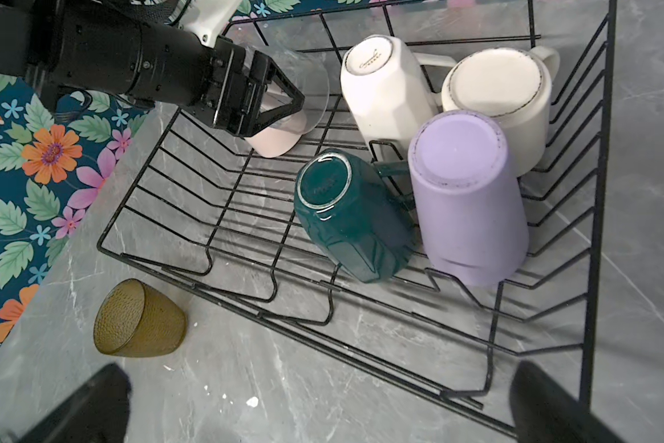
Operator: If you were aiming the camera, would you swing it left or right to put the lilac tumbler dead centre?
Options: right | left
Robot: right
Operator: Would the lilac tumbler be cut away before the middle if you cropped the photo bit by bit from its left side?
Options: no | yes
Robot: no
